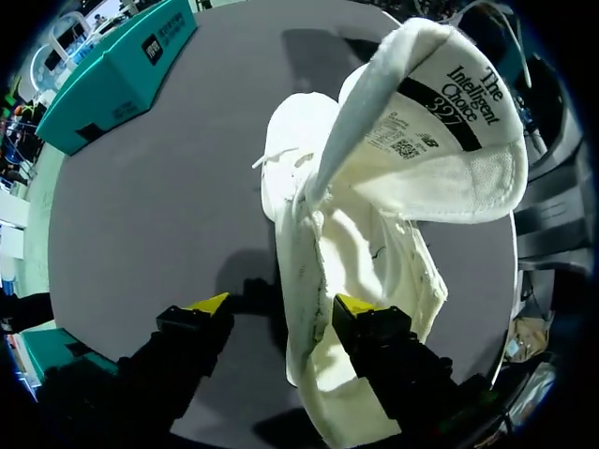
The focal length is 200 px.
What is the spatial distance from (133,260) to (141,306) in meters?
0.056

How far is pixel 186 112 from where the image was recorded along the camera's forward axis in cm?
20.8

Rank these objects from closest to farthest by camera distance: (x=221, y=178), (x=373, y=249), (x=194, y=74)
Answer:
1. (x=373, y=249)
2. (x=221, y=178)
3. (x=194, y=74)

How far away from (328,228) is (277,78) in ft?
0.725

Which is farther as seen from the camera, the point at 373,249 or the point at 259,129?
the point at 259,129

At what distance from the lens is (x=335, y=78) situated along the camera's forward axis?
226 millimetres

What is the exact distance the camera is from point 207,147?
0.198m

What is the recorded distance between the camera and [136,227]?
0.177m

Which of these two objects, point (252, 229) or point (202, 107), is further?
point (202, 107)

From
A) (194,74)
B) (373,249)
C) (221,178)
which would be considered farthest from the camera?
(194,74)

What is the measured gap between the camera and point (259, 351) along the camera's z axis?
16.1cm

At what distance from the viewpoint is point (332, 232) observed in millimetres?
171

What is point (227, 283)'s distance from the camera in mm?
172

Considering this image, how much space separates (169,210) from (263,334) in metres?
0.162

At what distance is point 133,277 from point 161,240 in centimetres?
6.6

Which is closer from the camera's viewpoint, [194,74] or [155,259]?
[155,259]

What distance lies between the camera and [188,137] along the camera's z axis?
0.200 meters

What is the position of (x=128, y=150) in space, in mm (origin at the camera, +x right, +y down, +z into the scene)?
(-250, -110, 196)

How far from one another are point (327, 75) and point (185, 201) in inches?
10.05

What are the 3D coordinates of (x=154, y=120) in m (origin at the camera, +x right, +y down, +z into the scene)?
(-0.214, -0.156, 0.206)

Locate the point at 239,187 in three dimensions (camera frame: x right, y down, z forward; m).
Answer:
(-0.060, -0.038, 0.190)

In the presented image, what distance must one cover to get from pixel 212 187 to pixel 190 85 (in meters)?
0.199

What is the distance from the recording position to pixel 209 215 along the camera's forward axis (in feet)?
0.601
